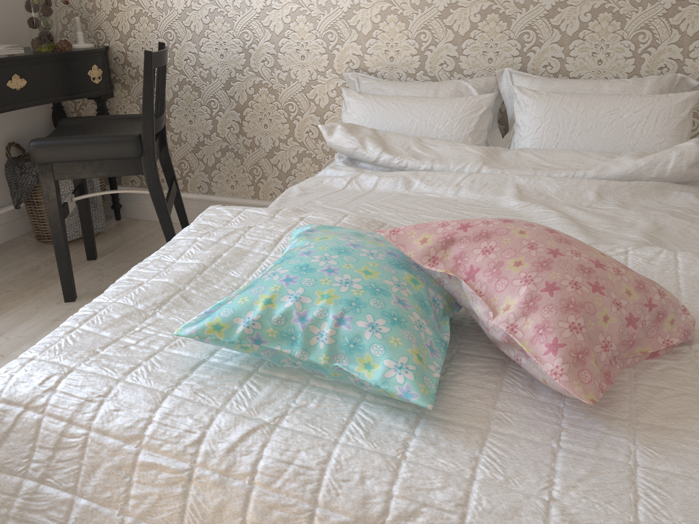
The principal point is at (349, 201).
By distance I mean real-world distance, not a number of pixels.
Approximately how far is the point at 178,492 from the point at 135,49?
91.4 inches

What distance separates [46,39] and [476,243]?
2290 mm

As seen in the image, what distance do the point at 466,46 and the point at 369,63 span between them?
0.38m

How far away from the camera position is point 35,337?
6.27 ft

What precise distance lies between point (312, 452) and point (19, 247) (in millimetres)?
2374

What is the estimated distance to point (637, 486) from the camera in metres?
0.64

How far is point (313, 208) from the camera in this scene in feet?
5.20

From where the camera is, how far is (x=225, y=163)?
106 inches

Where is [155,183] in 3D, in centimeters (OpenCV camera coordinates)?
(-66, -6, 206)

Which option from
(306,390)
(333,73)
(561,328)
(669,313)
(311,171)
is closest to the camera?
(561,328)

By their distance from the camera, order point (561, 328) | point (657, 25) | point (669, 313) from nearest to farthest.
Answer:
point (561, 328)
point (669, 313)
point (657, 25)

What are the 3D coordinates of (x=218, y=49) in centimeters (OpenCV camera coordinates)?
(-55, -64, 254)

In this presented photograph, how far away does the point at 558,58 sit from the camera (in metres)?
2.12

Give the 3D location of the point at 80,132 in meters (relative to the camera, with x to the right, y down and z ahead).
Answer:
(-0.96, -0.25, 2.15)

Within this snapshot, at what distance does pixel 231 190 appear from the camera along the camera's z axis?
2734mm

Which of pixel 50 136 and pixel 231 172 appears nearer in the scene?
pixel 50 136

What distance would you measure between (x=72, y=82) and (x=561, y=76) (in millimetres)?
1909

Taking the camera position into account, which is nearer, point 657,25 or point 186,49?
point 657,25

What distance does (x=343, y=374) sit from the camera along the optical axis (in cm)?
80

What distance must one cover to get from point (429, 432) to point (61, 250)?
173 cm

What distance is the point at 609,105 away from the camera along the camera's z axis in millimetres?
1837

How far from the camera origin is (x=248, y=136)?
2.62 m

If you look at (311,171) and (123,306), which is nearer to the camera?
(123,306)
